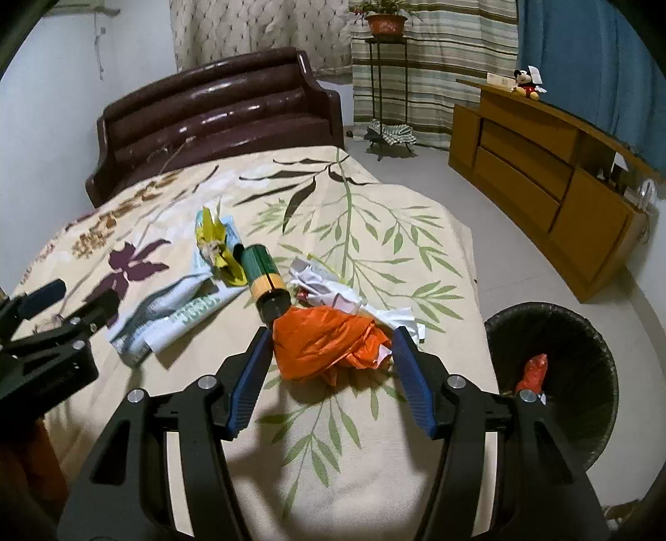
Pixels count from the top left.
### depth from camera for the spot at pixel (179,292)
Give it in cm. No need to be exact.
16

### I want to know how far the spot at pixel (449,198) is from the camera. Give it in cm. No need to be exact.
136

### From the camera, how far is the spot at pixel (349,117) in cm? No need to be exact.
212

